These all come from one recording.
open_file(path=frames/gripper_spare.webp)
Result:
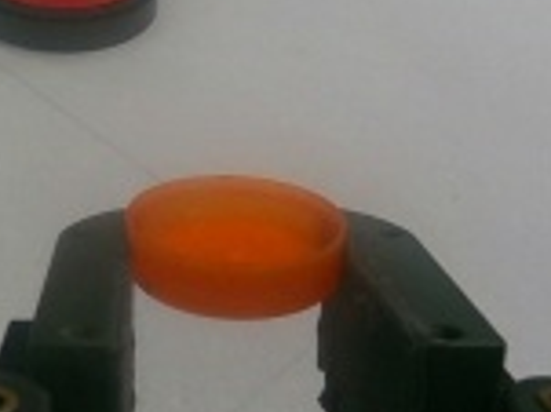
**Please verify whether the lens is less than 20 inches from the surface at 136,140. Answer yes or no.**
Yes

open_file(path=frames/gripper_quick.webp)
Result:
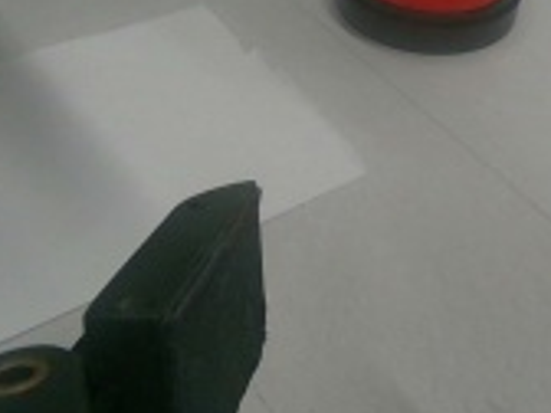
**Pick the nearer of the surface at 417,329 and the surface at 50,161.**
The surface at 417,329

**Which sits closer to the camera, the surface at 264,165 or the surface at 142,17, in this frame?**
The surface at 264,165

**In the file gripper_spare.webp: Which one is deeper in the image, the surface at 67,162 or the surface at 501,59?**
The surface at 501,59

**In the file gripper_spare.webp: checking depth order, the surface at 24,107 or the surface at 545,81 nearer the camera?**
The surface at 24,107

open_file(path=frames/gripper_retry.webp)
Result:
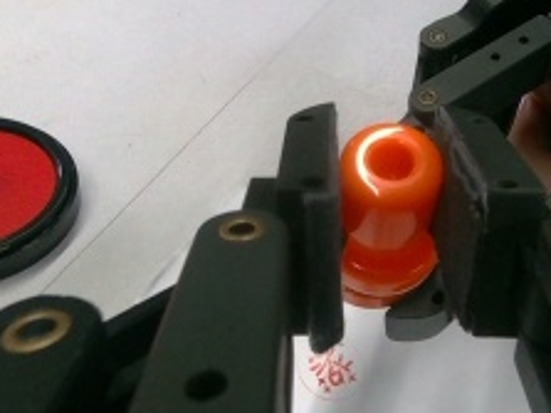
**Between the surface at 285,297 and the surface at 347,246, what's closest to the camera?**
The surface at 285,297

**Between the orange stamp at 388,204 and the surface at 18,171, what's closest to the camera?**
The orange stamp at 388,204

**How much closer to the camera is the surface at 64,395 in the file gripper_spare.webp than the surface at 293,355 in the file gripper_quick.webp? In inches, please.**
3.8 inches

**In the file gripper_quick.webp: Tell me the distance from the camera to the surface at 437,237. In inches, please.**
~7.3 inches

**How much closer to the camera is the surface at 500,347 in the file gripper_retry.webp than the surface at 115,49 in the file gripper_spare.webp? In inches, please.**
2.6 inches

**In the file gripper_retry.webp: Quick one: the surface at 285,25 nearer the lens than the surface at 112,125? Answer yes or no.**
No

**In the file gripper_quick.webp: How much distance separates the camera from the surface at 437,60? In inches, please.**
~9.3 inches

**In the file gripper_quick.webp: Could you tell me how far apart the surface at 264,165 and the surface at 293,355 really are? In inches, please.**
~2.5 inches

